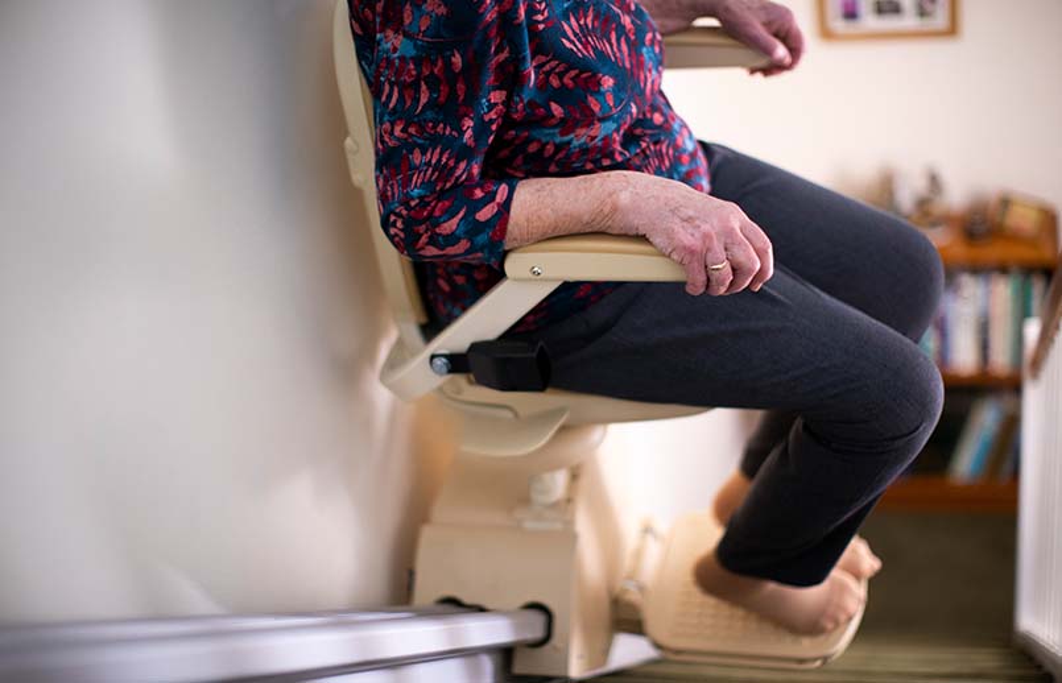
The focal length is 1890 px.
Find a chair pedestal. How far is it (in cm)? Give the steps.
Pixel: (529, 547)
Edge pixels: (476, 455), (593, 669)
Size in the image = √((593 - 476)² + (669 - 455)²) = 244 px
Actual size ≈ 35.1 cm
Depth = focal length · actual size / size in the image = 1890 · 35.1 / 244 = 271.9 cm
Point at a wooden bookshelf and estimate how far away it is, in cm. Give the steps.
Pixel: (983, 380)
Edge pixels: (946, 509), (1001, 235)
Size in the image = √((1001 - 946)² + (509 - 235)²) = 279 px
Actual size ≈ 65.5 cm
Depth = focal length · actual size / size in the image = 1890 · 65.5 / 279 = 443.7 cm
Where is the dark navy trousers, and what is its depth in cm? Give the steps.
Pixel: (784, 363)
Edge pixels: (736, 153), (827, 572)
Size in the image = √((827 - 736)² + (572 - 153)²) = 429 px
Actual size ≈ 55.4 cm
Depth = focal length · actual size / size in the image = 1890 · 55.4 / 429 = 244.1 cm
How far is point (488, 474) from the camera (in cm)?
283.1
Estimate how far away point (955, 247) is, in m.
4.26
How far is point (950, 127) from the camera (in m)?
4.37
